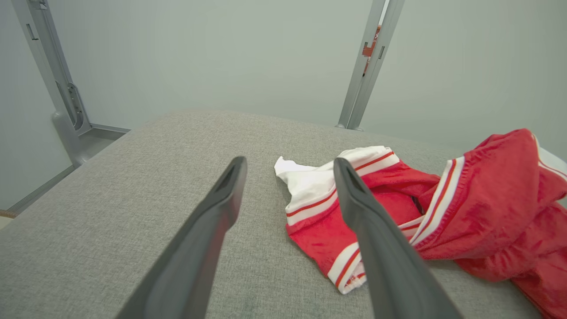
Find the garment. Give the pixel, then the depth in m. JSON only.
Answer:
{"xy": [478, 208], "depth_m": 0.176}

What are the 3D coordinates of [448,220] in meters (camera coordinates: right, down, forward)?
(0.146, 0.060, 0.186)

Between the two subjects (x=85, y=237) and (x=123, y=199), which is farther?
(x=123, y=199)

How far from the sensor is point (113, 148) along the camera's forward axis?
0.316m

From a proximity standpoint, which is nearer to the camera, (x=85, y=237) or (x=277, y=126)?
(x=85, y=237)

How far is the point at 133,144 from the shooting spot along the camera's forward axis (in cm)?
31.9

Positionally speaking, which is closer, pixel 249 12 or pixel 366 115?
pixel 249 12

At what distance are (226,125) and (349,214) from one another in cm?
33.3

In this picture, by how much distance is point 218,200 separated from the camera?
3.09 inches

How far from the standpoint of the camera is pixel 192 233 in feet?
0.217

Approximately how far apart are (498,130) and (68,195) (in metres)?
1.073

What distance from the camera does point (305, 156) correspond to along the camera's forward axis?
1.045 feet

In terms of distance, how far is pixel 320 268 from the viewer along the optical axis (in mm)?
182

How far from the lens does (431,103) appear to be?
0.678 m

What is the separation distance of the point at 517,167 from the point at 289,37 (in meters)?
0.590

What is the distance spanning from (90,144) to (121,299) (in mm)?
968

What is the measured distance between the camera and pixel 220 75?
2.300 feet

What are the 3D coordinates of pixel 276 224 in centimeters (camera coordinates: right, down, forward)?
(-0.6, 7.2, 21.7)
